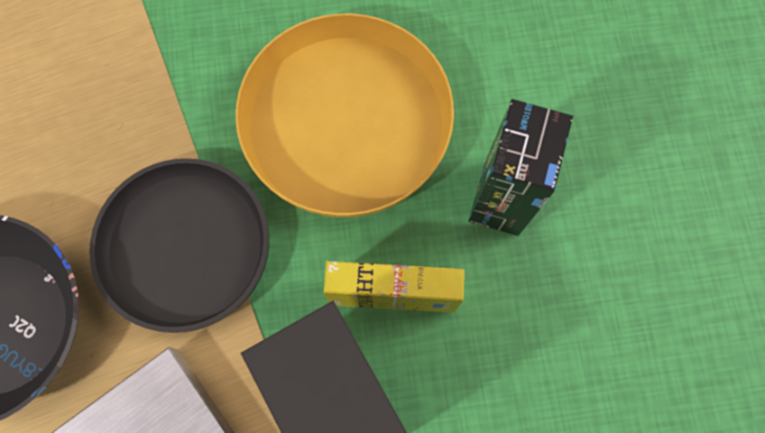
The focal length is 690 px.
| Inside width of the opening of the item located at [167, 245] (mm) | 88 millimeters |
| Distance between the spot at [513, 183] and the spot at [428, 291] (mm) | 65 millimeters |
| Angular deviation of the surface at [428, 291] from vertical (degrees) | 89 degrees |
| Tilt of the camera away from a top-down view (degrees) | 15 degrees |
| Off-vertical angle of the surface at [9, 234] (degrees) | 31 degrees |
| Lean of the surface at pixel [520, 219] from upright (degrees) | 0 degrees |
